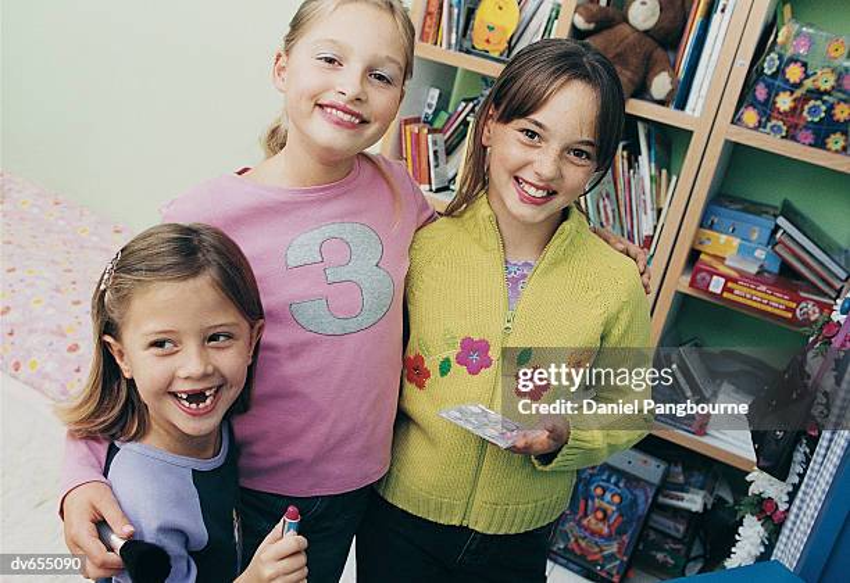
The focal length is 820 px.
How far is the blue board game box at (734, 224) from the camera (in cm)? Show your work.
Endpoints: (705, 210), (775, 228)
Actual span ≈ 17.0 cm
Span in pixels = sqrt((775 - 705)^2 + (228 - 210)^2) = 72 px
Depth = focal length * actual span / span in pixels = 820 * 17.0 / 72 = 193.6 cm
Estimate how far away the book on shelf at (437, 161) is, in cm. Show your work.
Endpoints: (435, 131), (439, 190)
Actual span ≈ 15.5 cm
Span in pixels = sqrt((439 - 435)^2 + (190 - 131)^2) = 59 px
Depth = focal length * actual span / span in pixels = 820 * 15.5 / 59 = 215.4 cm
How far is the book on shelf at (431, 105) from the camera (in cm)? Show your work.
Endpoints: (436, 87), (427, 123)
Actual span ≈ 10.1 cm
Span in pixels = sqrt((436 - 427)^2 + (123 - 87)^2) = 37 px
Depth = focal length * actual span / span in pixels = 820 * 10.1 / 37 = 223.8 cm
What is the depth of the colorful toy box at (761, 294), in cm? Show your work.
Endpoints: (692, 267), (830, 313)
Actual span ≈ 33.1 cm
Span in pixels = sqrt((830 - 692)^2 + (313 - 267)^2) = 145 px
Depth = focal length * actual span / span in pixels = 820 * 33.1 / 145 = 187.2 cm
